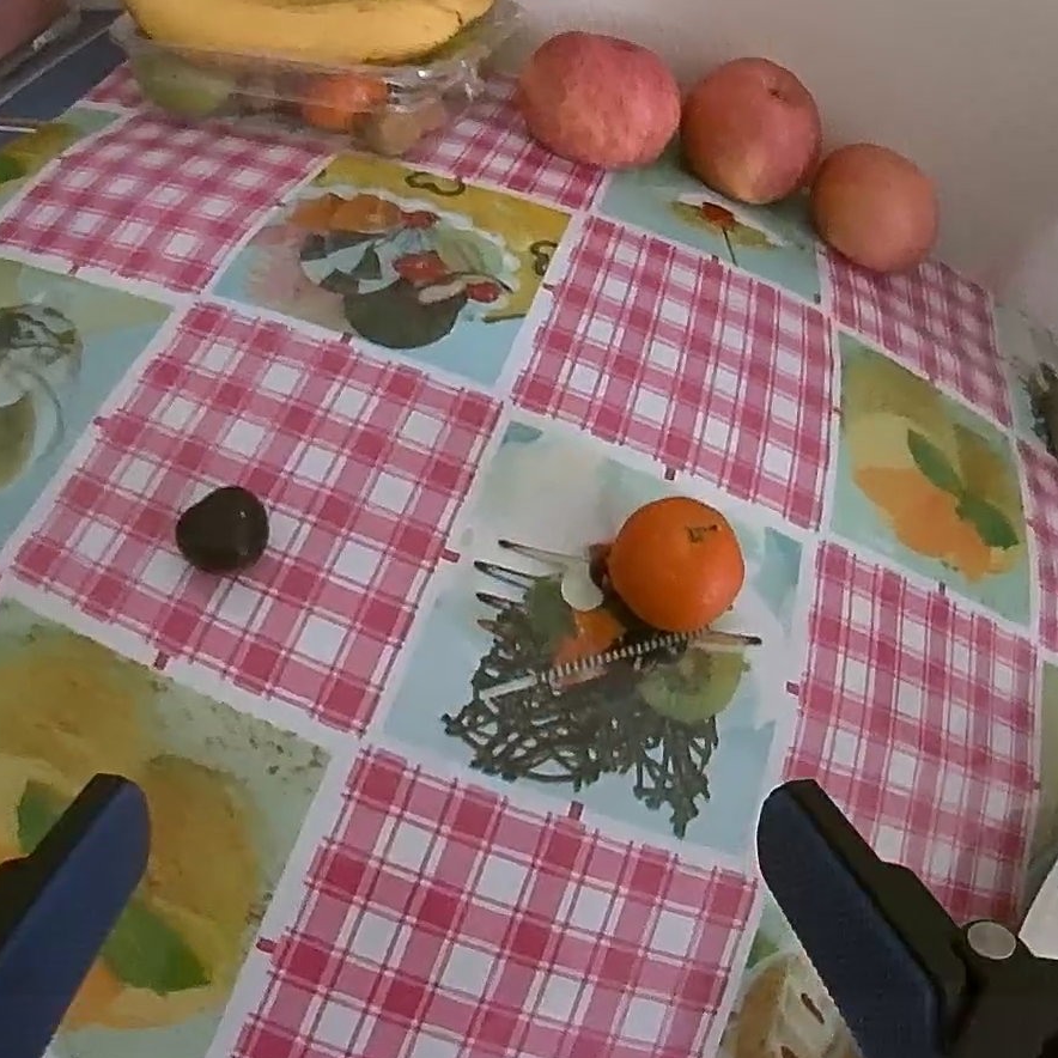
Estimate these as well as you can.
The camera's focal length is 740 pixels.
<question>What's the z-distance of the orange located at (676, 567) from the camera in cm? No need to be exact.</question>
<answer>~20 centimetres</answer>
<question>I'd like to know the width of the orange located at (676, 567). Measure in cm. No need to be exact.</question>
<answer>~4 centimetres</answer>
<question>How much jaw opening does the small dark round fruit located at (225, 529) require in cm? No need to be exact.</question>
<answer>~3 centimetres</answer>
